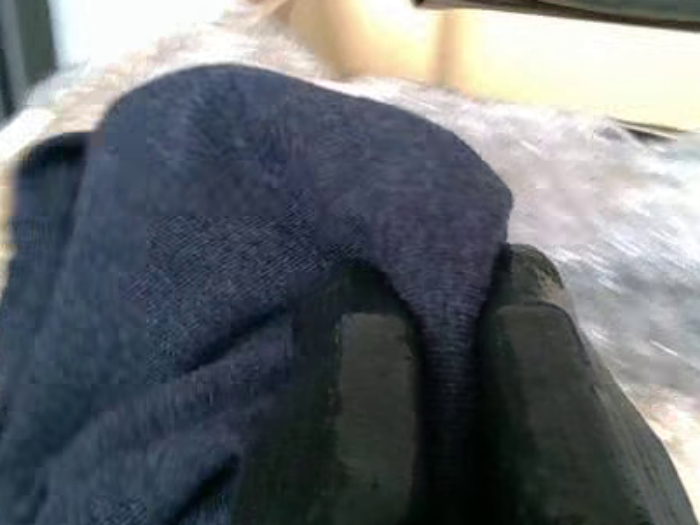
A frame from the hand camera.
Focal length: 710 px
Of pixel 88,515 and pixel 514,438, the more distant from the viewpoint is pixel 88,515.
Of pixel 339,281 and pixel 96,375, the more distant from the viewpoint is pixel 96,375.
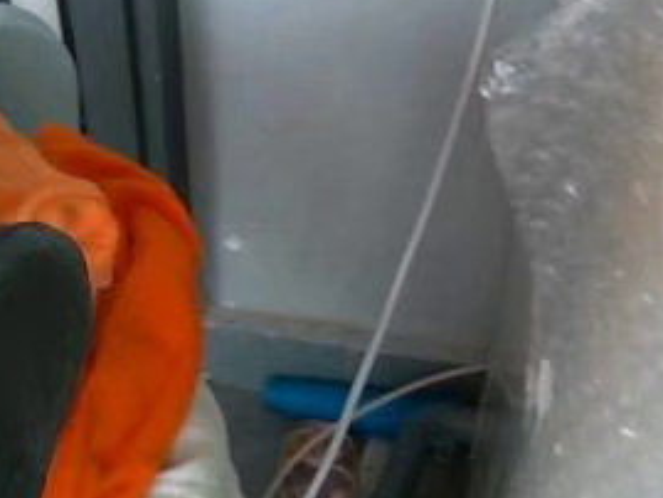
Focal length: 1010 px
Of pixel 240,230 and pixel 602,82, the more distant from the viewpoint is pixel 240,230.
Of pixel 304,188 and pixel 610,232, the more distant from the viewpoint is pixel 304,188.
